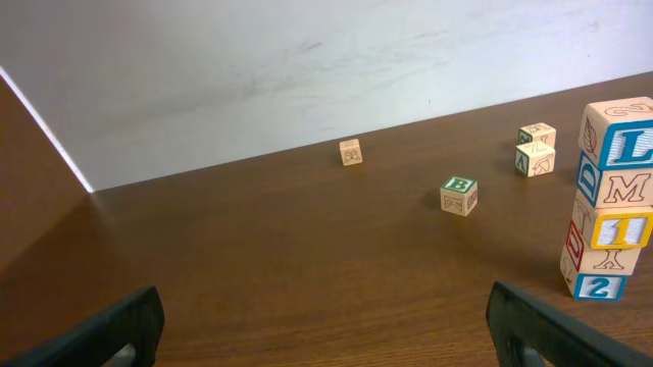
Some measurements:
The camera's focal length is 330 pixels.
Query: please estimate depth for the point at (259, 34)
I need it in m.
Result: 0.538 metres.
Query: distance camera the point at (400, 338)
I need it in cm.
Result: 26.0 centimetres.
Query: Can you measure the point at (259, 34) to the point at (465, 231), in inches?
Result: 17.1 inches.
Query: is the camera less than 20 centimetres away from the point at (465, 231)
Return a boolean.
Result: False
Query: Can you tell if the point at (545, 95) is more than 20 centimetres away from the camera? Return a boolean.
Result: True
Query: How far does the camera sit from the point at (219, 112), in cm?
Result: 60.5 centimetres.
